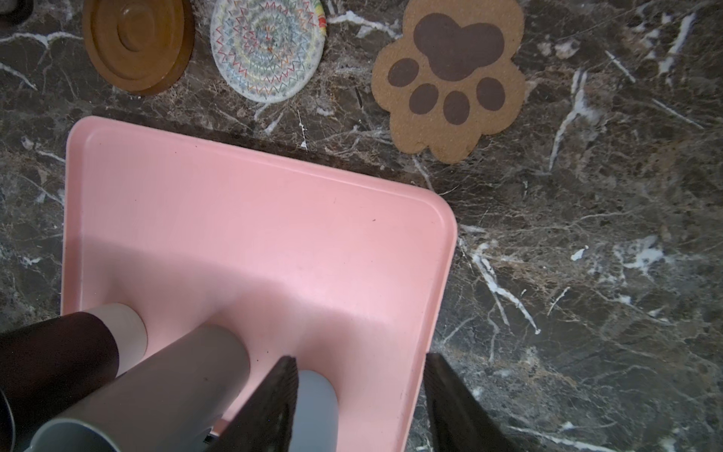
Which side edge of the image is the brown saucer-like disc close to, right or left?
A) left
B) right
A) left
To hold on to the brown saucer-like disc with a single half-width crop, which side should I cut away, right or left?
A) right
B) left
A) right
